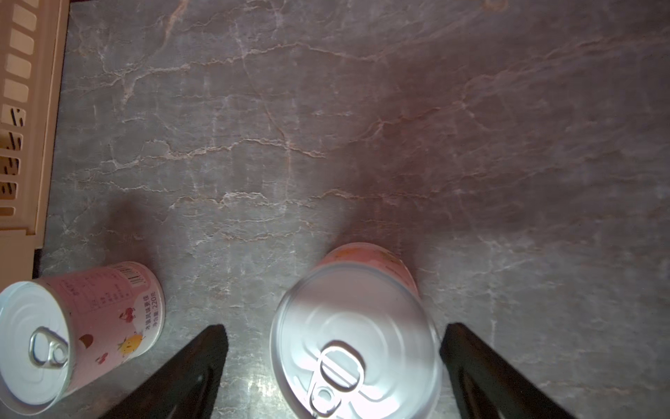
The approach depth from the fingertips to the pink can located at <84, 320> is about 1.4 in.
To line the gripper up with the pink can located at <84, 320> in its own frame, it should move 5.9 in left and 1.4 in down.
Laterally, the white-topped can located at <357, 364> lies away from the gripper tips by 0.4 in right.
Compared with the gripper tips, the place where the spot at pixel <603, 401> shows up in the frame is lower.
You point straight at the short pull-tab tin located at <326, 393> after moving 0.1 in left and 1.2 in down.
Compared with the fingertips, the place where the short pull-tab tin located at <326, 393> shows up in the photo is lower.
